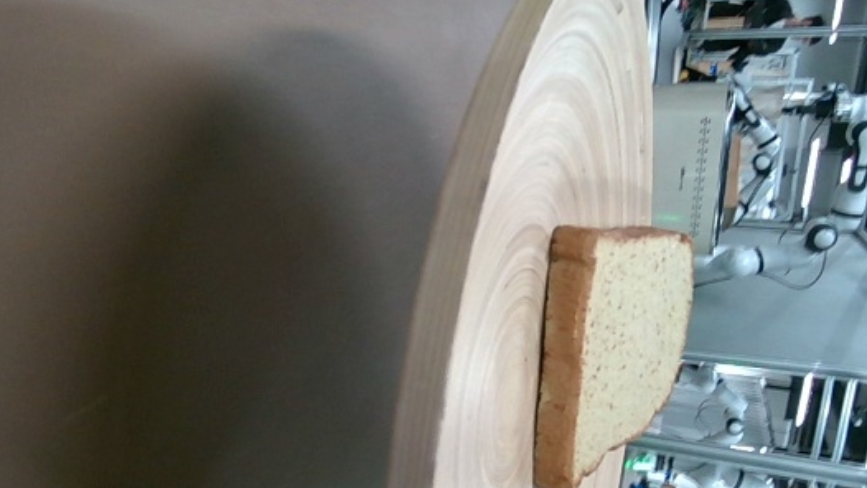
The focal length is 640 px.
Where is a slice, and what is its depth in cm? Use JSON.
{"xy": [622, 282], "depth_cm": 25.0}
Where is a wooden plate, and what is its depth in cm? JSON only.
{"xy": [556, 139], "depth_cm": 21.1}
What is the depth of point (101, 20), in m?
0.148
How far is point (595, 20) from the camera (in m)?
0.213
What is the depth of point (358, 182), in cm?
27.3
